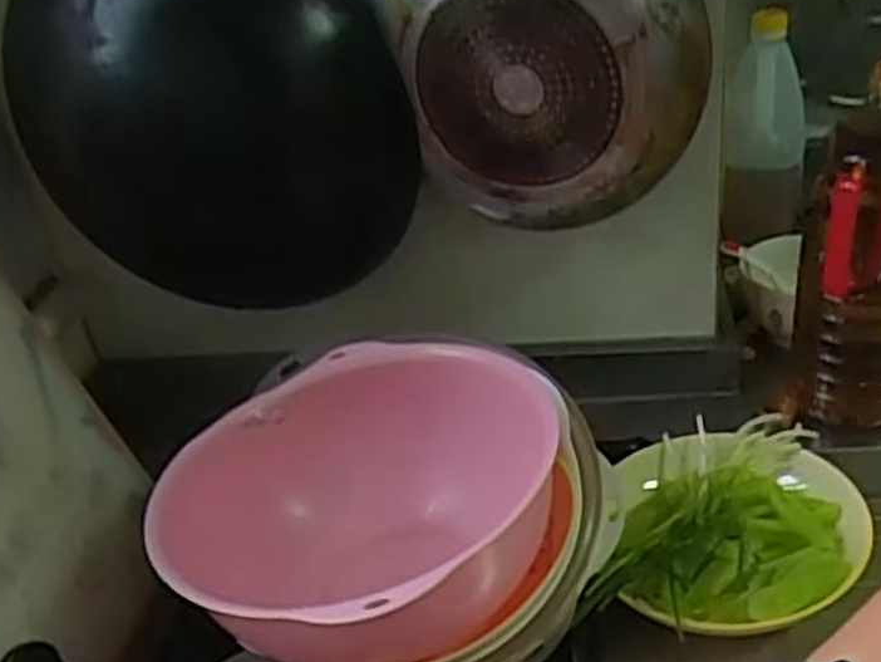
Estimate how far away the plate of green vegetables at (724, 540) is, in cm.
71.3
